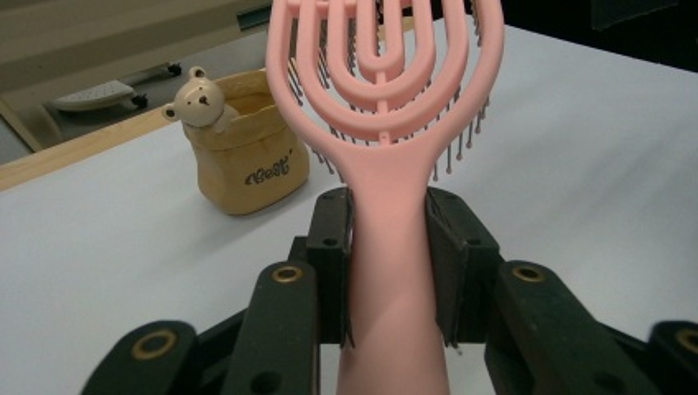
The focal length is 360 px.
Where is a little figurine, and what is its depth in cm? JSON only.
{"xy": [200, 107], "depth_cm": 19.9}
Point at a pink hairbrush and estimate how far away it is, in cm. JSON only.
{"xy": [389, 102], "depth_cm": 9.8}
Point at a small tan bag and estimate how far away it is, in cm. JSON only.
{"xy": [251, 152], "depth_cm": 23.3}
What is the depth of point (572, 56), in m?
0.406
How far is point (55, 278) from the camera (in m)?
0.239
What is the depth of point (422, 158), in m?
0.092
